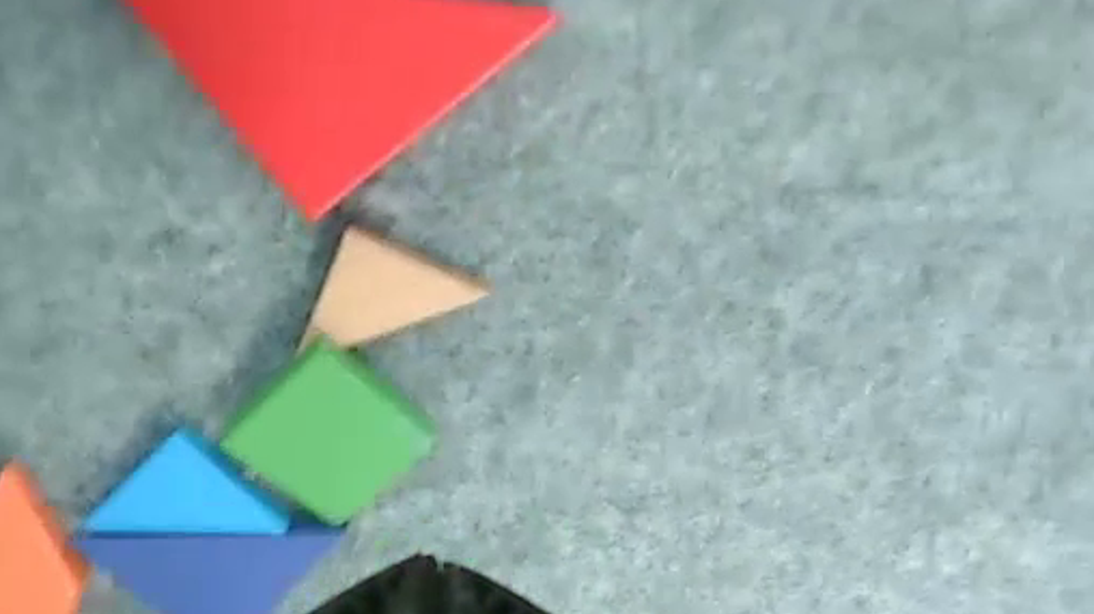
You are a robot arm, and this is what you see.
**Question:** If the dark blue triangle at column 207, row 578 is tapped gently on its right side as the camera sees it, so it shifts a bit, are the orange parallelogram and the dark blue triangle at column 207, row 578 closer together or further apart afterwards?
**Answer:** closer together

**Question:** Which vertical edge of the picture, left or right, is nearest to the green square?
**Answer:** left

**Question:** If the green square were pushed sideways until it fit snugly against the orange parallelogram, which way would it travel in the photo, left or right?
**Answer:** left

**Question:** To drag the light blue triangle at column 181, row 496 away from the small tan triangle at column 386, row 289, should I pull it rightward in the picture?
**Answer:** no

